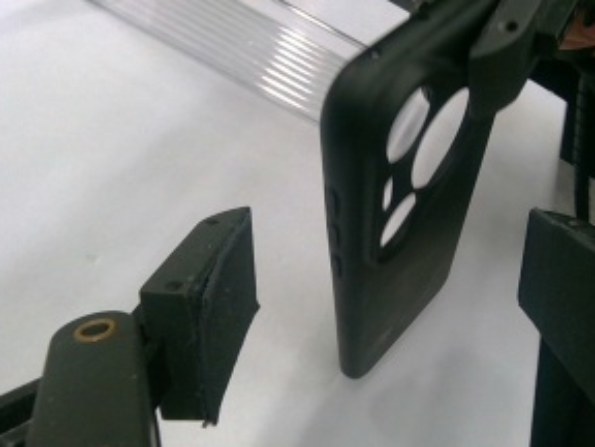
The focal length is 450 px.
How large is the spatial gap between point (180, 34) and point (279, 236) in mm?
184

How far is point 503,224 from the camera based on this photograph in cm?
32.3

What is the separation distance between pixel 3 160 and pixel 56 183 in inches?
1.14

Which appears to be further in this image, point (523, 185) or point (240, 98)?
point (523, 185)

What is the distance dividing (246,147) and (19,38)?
0.157 m

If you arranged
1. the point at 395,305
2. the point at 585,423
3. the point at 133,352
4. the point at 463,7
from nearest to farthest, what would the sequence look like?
the point at 133,352, the point at 463,7, the point at 395,305, the point at 585,423

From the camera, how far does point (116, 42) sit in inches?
12.70

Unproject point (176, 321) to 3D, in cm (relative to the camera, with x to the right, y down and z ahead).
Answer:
(-1.8, 1.5, 7.1)

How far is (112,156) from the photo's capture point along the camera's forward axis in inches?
10.57

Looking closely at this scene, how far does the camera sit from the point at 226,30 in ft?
1.187

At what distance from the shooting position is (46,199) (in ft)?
0.798

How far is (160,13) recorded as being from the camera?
0.352 meters

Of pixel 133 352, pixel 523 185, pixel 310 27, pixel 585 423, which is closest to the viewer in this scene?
pixel 133 352

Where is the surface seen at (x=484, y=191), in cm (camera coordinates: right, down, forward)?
(14.7, -2.5, 33.8)

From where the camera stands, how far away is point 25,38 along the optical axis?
30.4 centimetres

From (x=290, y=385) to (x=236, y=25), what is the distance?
0.283 metres

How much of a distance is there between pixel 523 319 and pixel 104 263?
25.1 cm

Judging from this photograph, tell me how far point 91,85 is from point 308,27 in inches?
7.47

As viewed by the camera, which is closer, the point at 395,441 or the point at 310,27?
the point at 395,441

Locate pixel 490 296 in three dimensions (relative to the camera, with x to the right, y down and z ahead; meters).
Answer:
(0.127, 0.048, 0.281)

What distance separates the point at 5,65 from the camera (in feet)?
0.942

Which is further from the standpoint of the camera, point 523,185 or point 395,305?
point 523,185

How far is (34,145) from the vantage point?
26.0 cm
